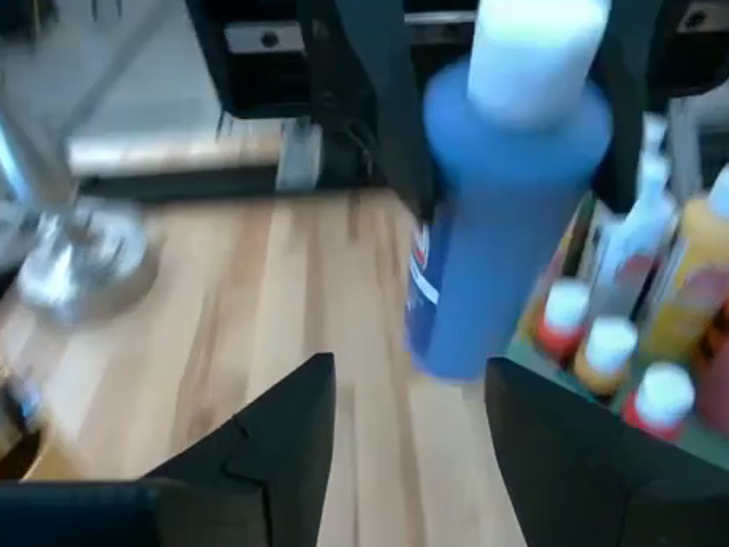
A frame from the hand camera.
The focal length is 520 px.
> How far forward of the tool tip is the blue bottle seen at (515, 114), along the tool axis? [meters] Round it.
0.03 meters
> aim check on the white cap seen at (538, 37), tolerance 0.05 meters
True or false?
false
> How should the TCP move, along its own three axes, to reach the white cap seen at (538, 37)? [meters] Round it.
right: 0.03 meters, then up: 0.07 meters, then forward: 0.02 meters
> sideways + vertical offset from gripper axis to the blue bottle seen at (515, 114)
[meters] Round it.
right: 0.03 meters, then up: 0.05 meters
